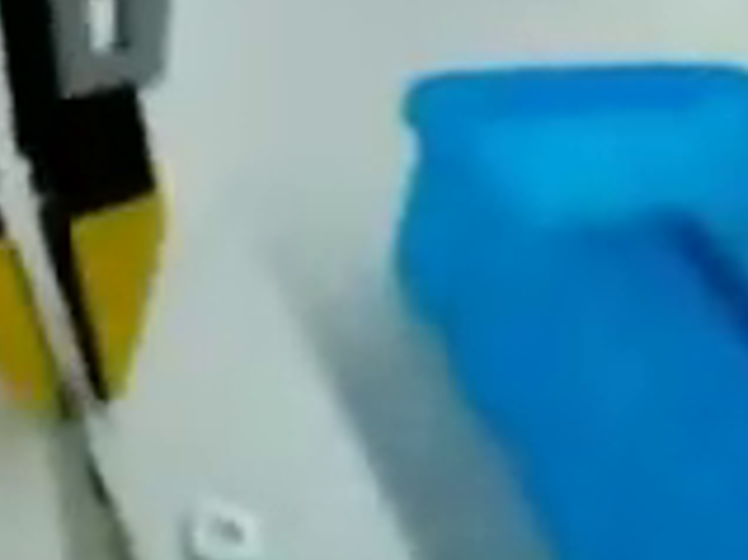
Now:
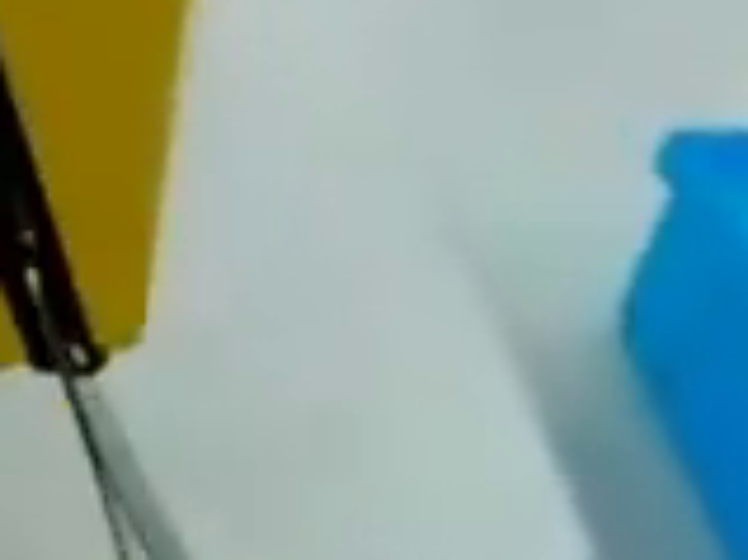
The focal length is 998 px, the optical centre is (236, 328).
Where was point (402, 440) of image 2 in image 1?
[189, 392]
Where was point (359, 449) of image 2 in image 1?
[150, 404]
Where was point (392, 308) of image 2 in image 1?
[179, 275]
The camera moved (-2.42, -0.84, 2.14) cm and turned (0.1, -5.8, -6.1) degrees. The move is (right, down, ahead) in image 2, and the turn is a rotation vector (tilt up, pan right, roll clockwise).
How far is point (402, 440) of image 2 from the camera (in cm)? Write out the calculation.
In image 1: (189, 392)
Lens distortion: small
Without the rotation = (189, 392) rotated by (-0.1, 5.8, 6.1) degrees = (283, 394)
Disparity in x = 283 − 402 = -119 px
Pixels from centre = 283 − 236 = 47 px
Depth = (focal length × move right − pixels from centre × move ahead) / disparity = (998 × (-2.42) − 47 × 2.14) / (-119) = (-2415.16 − 100.58) / (-119) = -2515.74 / (-119) = 21.1 cm
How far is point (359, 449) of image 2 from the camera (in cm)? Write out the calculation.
In image 1: (150, 404)
Lens distortion: small
Without the rotation = (150, 404) rotated by (-0.1, 5.8, 6.1) degrees = (243, 401)
Disparity in x = 243 − 359 = -116 px
Pixels from centre = 243 − 236 = 7 px
Depth = (focal length × move right − pixels from centre × move ahead) / disparity = (998 × (-2.42) − 7 × 2.14) / (-116) = (-2415.16 − 14.98) / (-116) = -2430.14 / (-116) = 20.9 cm
